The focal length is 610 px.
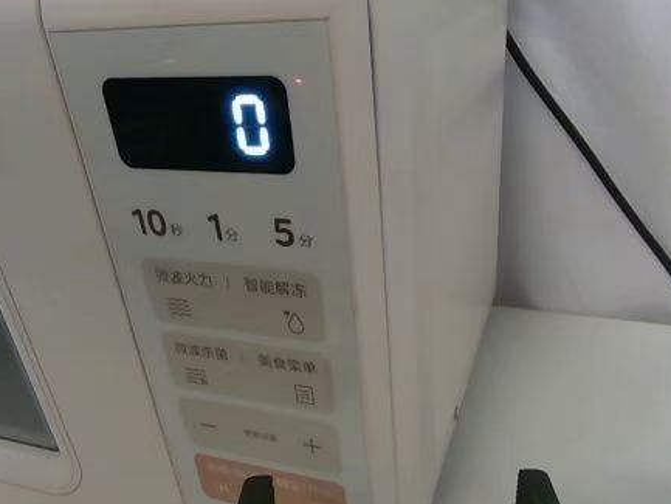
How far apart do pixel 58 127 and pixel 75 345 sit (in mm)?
81

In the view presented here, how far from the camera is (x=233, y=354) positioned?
191 mm

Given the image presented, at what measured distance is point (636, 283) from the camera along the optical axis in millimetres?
440

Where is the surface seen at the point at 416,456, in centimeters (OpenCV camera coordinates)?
(3.3, 8.4, 24.3)

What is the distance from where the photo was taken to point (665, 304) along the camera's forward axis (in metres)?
0.44

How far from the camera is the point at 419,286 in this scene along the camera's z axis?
21.8 cm

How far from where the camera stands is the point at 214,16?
0.473 ft

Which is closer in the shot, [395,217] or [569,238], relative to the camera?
[395,217]

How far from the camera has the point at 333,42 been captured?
13.8 cm

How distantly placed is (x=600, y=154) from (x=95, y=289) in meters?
0.34

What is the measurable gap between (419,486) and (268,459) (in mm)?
78

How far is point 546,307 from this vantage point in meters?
0.48

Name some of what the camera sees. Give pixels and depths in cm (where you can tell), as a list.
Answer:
- black power cord (600,169)
- display (200,123): 15.9 cm

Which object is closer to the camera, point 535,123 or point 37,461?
point 37,461

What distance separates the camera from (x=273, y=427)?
200 mm

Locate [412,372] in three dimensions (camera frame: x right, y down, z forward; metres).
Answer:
(0.029, 0.045, 0.223)

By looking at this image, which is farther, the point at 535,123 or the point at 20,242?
the point at 535,123

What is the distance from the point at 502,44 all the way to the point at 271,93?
276 mm
